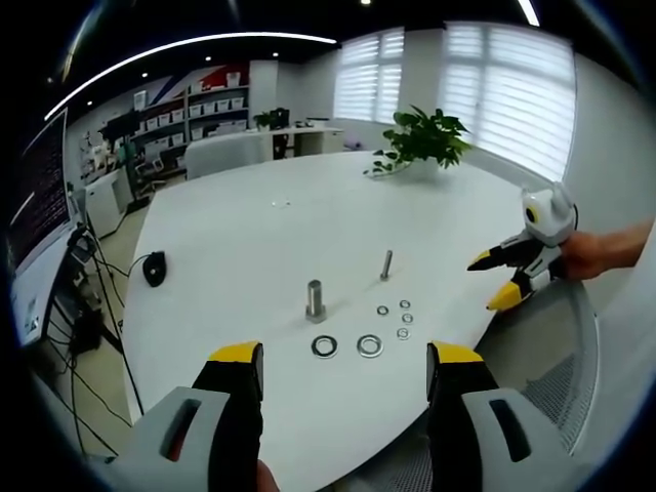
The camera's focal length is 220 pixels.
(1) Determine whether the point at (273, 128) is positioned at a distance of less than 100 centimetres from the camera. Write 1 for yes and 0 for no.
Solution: 0
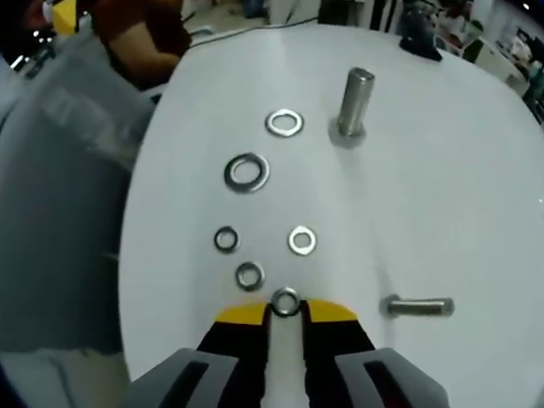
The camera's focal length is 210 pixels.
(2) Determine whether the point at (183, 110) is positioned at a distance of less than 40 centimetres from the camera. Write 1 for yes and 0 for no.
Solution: 1
